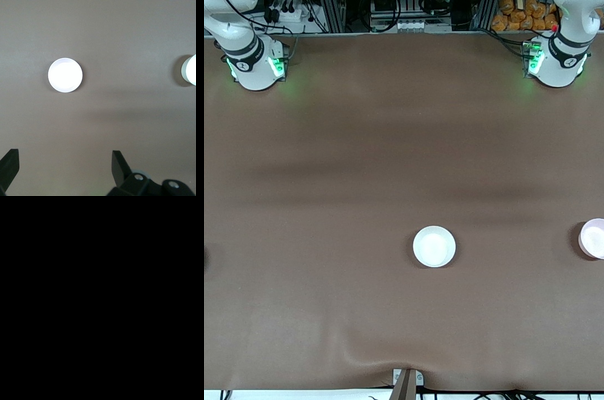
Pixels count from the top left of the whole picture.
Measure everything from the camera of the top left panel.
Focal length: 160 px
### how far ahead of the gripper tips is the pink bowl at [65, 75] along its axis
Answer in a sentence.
The pink bowl at [65, 75] lies ahead of the gripper tips, along the gripper axis, by 0.433 meters.

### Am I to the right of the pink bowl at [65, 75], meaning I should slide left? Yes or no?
Yes.

